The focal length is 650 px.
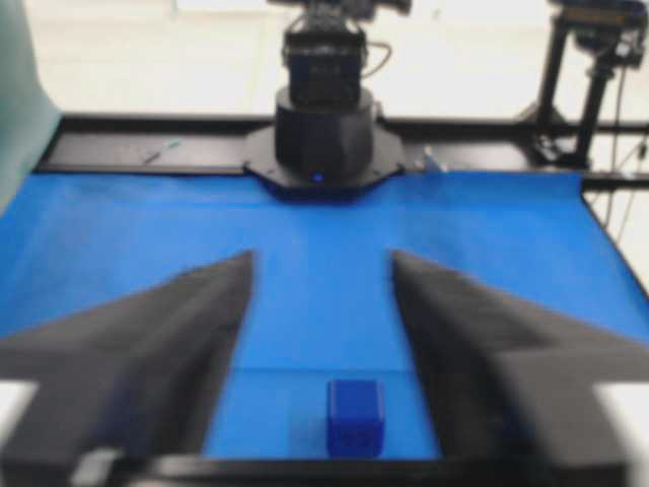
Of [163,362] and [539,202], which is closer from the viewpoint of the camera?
[163,362]

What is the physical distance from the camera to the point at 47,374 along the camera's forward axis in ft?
0.298

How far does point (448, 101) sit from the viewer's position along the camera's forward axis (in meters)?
2.514

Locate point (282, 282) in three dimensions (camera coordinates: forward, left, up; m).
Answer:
(0.629, 0.030, -0.042)

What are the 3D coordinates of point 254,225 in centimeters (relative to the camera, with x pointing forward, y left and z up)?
(71.2, 6.5, 1.5)

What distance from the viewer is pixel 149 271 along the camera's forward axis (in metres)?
0.643

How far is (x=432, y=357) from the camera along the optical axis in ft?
0.449

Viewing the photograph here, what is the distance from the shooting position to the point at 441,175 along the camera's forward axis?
76.9 cm

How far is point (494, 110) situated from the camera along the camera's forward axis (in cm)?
244.5

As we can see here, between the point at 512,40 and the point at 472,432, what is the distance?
3.391m

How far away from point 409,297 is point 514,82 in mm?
2768

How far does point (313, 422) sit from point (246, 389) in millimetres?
63

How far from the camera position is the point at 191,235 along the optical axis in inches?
27.34

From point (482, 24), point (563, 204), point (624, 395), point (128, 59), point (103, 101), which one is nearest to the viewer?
point (624, 395)

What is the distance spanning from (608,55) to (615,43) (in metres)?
0.090

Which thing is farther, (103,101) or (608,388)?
(103,101)

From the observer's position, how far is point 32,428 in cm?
9.0

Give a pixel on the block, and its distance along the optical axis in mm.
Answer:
(355,416), 436 mm
